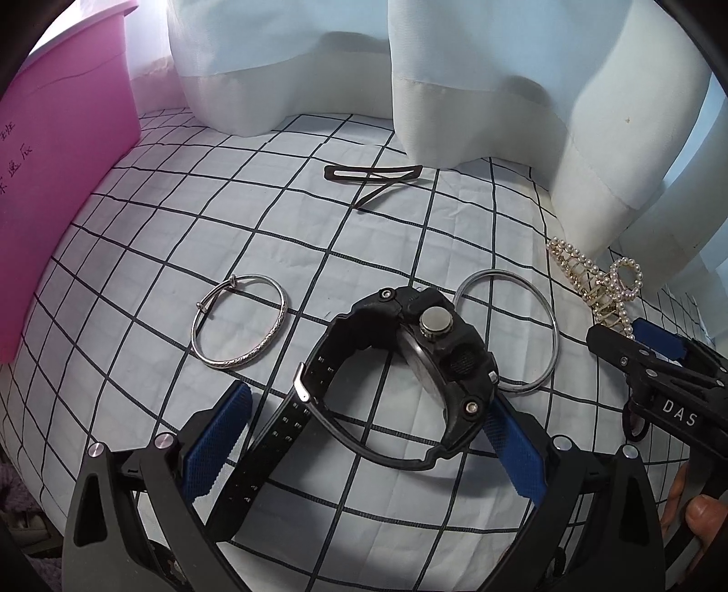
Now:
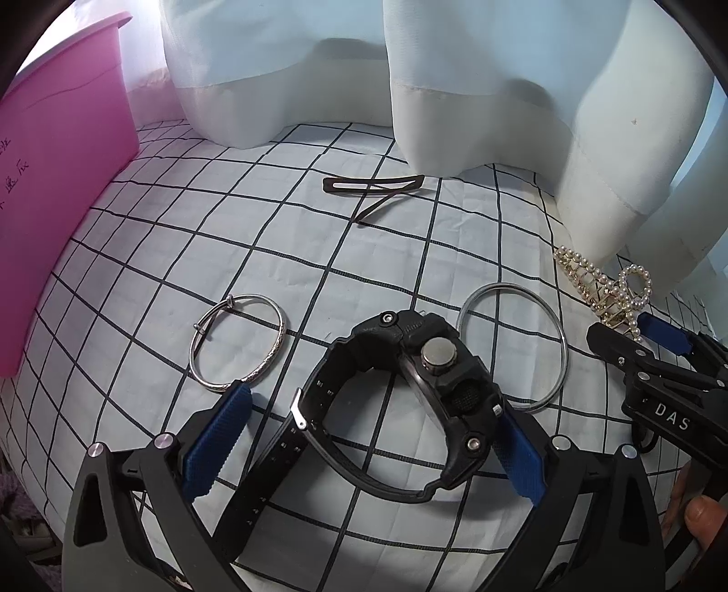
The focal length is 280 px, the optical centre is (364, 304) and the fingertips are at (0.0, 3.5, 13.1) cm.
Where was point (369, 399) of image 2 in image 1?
[367, 377]
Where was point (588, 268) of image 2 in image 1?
[580, 259]
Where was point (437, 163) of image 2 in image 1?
[435, 155]
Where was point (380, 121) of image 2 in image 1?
[381, 113]
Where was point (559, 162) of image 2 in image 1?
[554, 157]
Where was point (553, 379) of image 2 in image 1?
[545, 363]
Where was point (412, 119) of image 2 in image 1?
[413, 112]
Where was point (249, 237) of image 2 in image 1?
[251, 221]
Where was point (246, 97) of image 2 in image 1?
[251, 86]
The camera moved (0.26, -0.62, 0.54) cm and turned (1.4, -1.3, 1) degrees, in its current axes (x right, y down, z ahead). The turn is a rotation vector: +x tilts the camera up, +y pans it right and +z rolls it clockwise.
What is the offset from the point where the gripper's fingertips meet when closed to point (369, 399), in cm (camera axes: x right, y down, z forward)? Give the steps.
Same point in image 1: (367, 377)
Lens distortion: too large to triangulate
Depth by eye ≈ 11.7 cm
Right of the camera = (x − centre x) × depth / focal length = (369 − 364) × 11.7 / 280 = 0.2 cm
Down from the camera = (y − centre y) × depth / focal length = (399 − 304) × 11.7 / 280 = 4.0 cm
Offset = (right, down, depth) − fingertips = (0.2, 4.0, 11.7) − (0.0, 3.5, 13.1) = (0.2, 0.5, -1.4) cm
Between the fingers? yes
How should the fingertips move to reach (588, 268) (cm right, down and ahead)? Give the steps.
Same point in image 1: (580, 259)
Lens distortion: too large to triangulate
Depth by eye ≈ 13.9 cm
Right of the camera ≈ 14.7 cm
Down from the camera ≈ -2.4 cm
Offset = (right, down, depth) − fingertips = (14.7, -2.4, 13.9) − (0.0, 3.5, 13.1) = (14.7, -5.9, 0.8) cm
Between the fingers? no
